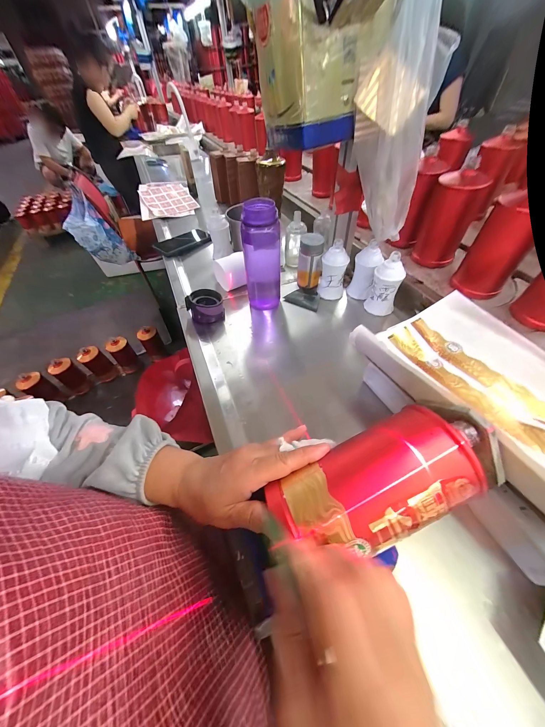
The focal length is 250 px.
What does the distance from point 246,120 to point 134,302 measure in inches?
48.31

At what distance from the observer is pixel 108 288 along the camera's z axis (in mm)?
1846

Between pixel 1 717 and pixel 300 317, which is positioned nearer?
pixel 1 717

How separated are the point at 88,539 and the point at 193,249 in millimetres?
722

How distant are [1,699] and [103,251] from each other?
53.54 inches

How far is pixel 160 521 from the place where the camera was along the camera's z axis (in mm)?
239

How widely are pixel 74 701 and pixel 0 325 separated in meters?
2.31

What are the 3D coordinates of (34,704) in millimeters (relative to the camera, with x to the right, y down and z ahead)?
(-101, 145, 106)

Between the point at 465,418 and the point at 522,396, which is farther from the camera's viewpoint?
the point at 522,396

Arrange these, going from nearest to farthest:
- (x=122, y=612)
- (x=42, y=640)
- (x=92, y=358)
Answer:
(x=42, y=640)
(x=122, y=612)
(x=92, y=358)

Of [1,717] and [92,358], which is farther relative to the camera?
[92,358]

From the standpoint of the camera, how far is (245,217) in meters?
0.42

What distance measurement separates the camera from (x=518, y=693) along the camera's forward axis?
0.21 m

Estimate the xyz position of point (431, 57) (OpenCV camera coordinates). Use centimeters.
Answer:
(19.5, -37.5, 30.5)

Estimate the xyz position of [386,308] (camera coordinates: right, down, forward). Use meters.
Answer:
(0.235, -0.113, 0.514)

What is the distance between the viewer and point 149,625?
17.3cm

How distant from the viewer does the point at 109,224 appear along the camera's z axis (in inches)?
44.98

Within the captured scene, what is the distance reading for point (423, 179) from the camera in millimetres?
547

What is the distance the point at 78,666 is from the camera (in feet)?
0.42

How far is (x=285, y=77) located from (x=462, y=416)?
524 mm

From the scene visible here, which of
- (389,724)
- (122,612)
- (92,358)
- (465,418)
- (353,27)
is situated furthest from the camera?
(92,358)

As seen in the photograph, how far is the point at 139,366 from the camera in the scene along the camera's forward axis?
1.20m

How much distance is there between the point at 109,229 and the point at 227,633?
55.65 inches
